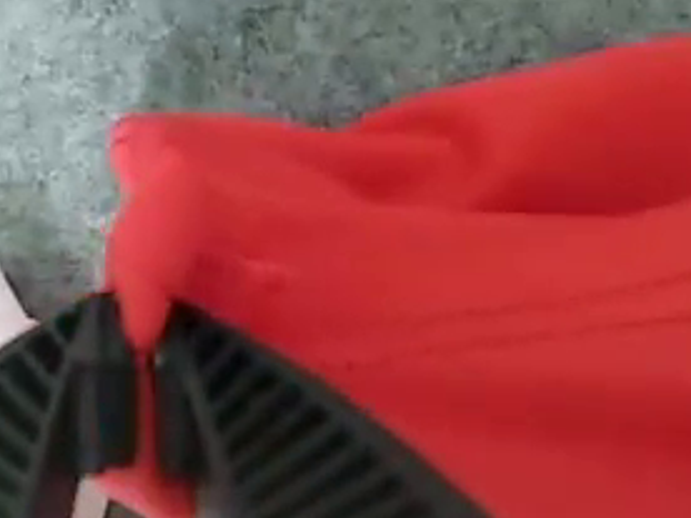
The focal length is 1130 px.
(1) For pixel (584, 331) and pixel (141, 354), whose distance to the camera is larger?
Solution: pixel (584, 331)
(2) For pixel (582, 449) and pixel (103, 48), whose distance to the camera is larger?
Solution: pixel (103, 48)
(3) For pixel (106, 188) and pixel (619, 311), whose distance to the camera is larger?
Solution: pixel (106, 188)
(4) Range to pixel (451, 248)?
Solution: 16.6 cm
(5) What distance separates pixel (451, 248) from pixel (619, 311)?
Solution: 2.4 cm
(6) Kindly provide the distance between pixel (141, 354) and pixel (106, 188).
Solution: 7.5 cm
